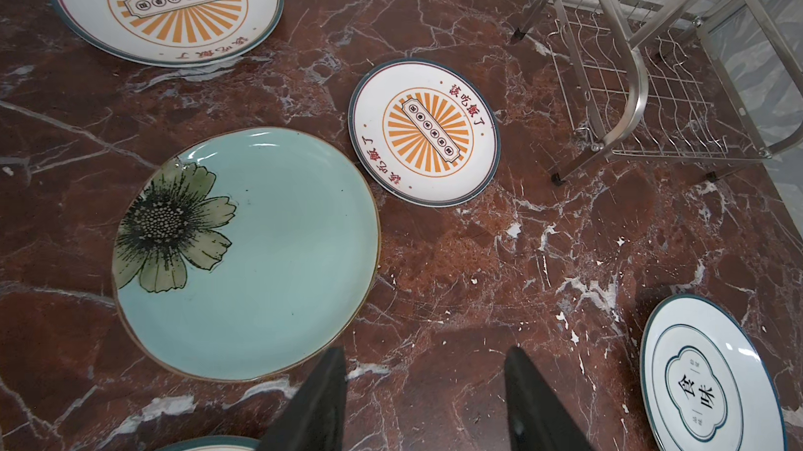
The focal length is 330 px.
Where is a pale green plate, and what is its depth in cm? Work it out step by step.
Location: (267, 253)
Edge pixels: (207, 140), (284, 370)
Size in pixels = √((284 − 207)² + (370 − 140)²) = 243 px
Physical size ≈ 19.3 cm
Distance = focal length × physical size ÷ size in pixels = 330 × 19.3 ÷ 243 = 26.2 cm
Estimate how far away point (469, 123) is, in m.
0.414
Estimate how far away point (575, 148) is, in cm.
46.6
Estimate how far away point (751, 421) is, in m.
0.385
